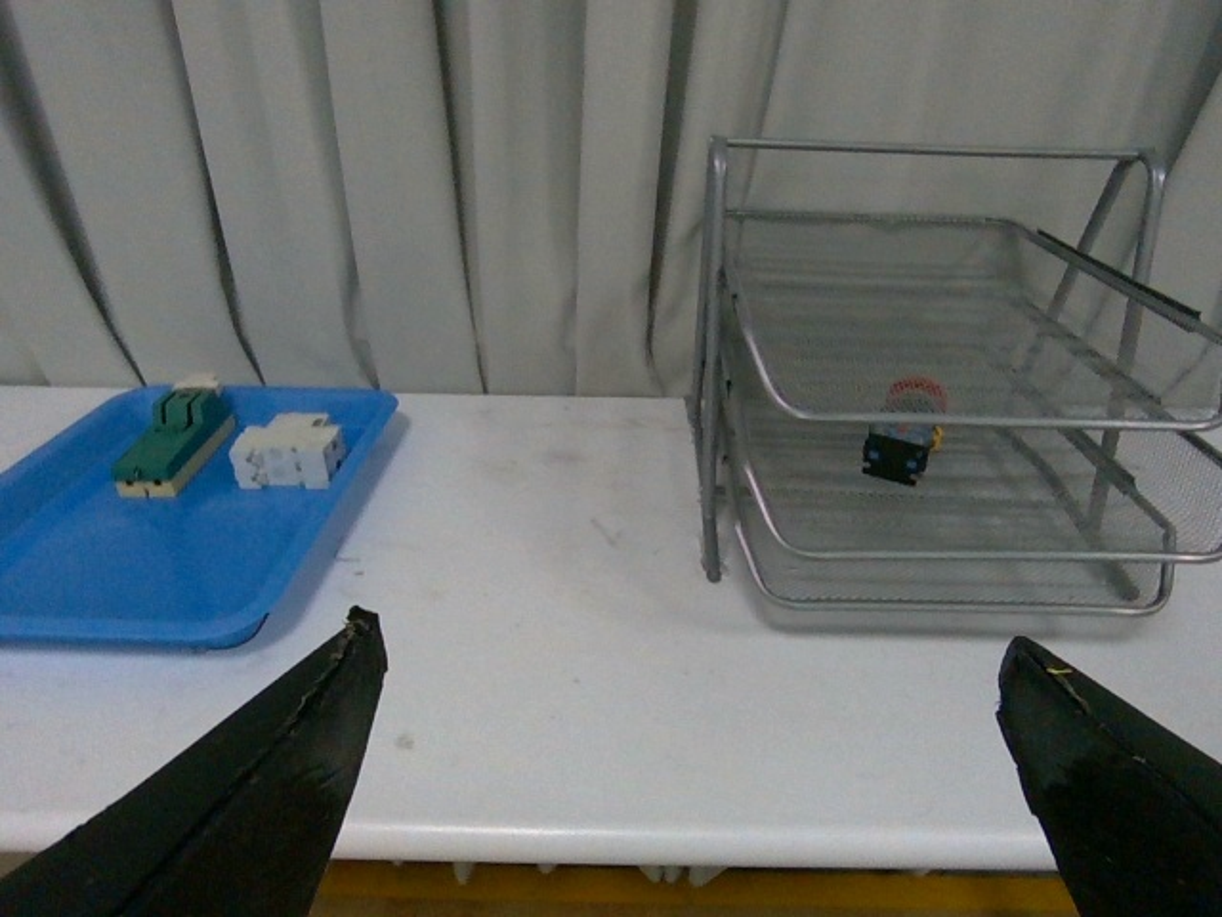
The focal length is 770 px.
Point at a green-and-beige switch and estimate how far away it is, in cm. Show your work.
Location: (172, 436)
Opposite edges: (125, 496), (218, 390)
Span in the image = √((218 − 125)² + (496 − 390)²) = 141 px
Actual span ≈ 12.0 cm
Depth = focal length × actual span / span in the image = 770 × 12.0 / 141 = 65.5 cm
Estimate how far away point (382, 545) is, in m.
0.55
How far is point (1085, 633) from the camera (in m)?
0.48
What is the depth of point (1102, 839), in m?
0.08
